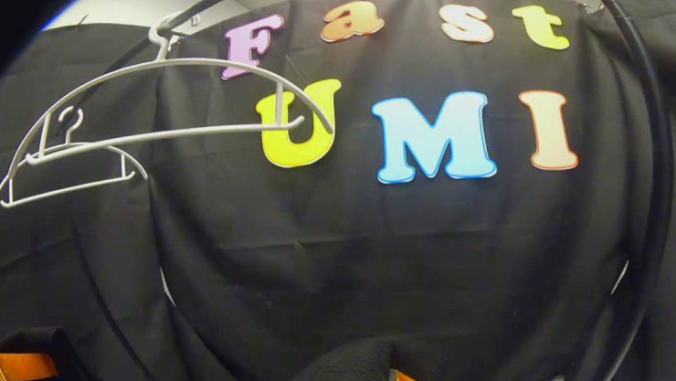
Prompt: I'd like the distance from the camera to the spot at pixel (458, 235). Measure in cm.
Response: About 75.8 cm from the camera.

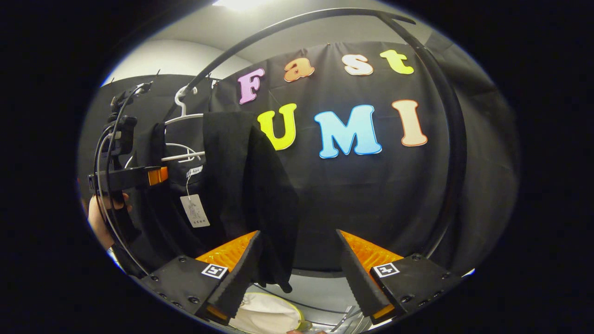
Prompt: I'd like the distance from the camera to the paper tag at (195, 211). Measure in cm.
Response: About 27.1 cm from the camera.

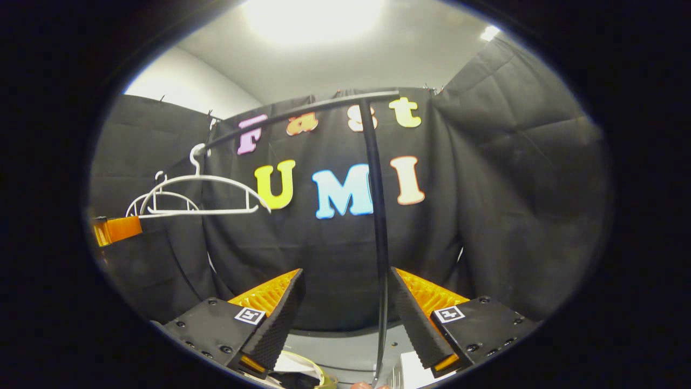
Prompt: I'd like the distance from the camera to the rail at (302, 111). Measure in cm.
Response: About 24.7 cm from the camera.

